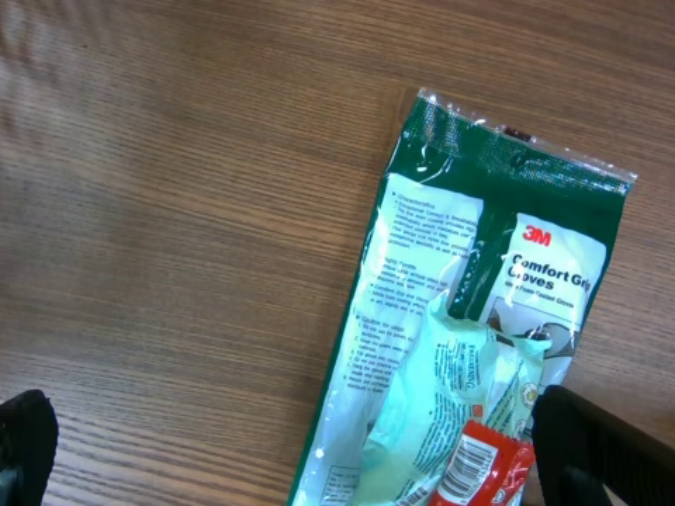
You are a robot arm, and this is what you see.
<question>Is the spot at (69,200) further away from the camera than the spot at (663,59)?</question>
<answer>Nope.</answer>
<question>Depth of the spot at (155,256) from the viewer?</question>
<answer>The camera sees the spot at (155,256) at a depth of 23.9cm.</answer>
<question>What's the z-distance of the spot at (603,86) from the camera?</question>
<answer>The photo places the spot at (603,86) at a depth of 27.6cm.</answer>
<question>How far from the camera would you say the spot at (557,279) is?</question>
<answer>The spot at (557,279) sits 25.7cm from the camera.</answer>
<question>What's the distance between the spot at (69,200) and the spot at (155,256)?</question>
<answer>The estimated distance from the spot at (155,256) to the spot at (69,200) is 5.5cm.</answer>
